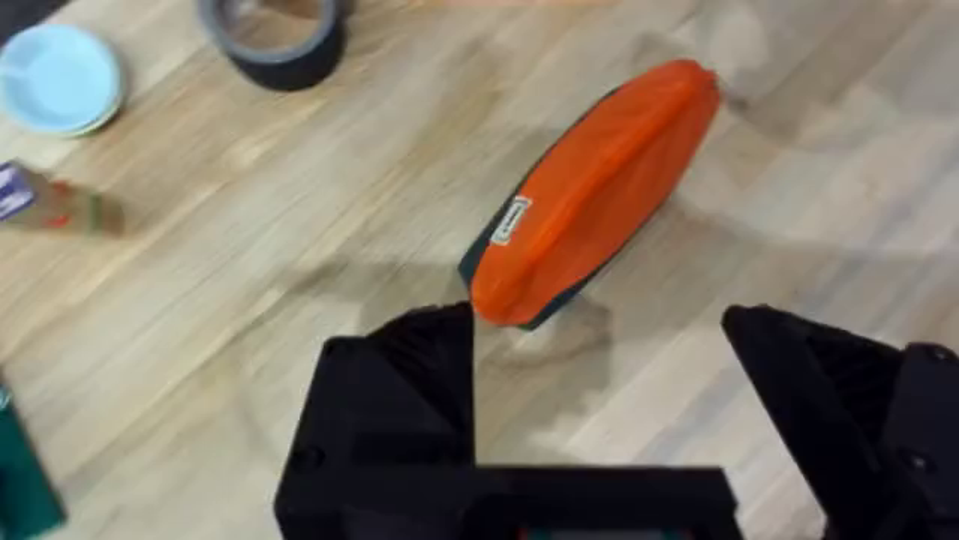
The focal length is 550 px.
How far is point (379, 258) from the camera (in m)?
0.417
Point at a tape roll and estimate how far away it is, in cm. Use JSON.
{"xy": [277, 36], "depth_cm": 42.0}
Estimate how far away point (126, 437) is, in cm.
39.2
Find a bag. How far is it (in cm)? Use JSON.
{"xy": [591, 191], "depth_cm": 33.9}
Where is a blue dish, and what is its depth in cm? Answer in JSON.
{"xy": [62, 78], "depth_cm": 39.2}
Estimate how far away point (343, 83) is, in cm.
42.3
